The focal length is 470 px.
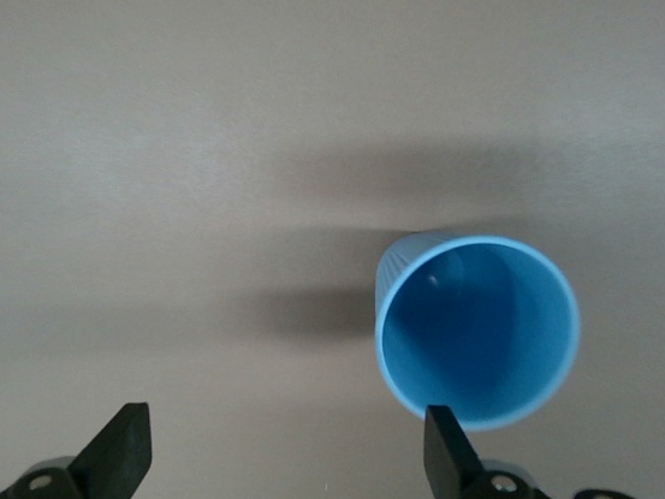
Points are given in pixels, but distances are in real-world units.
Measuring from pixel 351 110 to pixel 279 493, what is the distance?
0.26 m

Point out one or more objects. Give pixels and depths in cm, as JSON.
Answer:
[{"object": "cup", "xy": [476, 330], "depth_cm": 26.3}]

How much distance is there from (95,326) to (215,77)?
17.1cm

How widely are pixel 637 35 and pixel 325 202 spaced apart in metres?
0.20

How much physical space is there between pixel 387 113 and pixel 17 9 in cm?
21.7

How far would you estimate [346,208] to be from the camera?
282 mm

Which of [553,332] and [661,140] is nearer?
[553,332]

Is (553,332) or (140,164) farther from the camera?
(140,164)

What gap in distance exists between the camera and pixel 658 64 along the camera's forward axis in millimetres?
274

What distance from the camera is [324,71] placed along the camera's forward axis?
26.8cm

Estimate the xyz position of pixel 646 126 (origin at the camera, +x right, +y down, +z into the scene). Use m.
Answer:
(0.185, -0.072, 0.280)

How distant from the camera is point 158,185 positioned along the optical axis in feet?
0.90

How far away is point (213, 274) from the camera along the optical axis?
0.937ft

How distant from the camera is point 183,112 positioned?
268mm

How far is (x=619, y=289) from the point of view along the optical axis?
0.974 feet

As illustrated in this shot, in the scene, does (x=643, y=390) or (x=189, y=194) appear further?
(x=643, y=390)

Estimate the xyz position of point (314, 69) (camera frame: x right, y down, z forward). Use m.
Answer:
(-0.010, -0.103, 0.267)

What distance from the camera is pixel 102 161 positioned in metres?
0.27
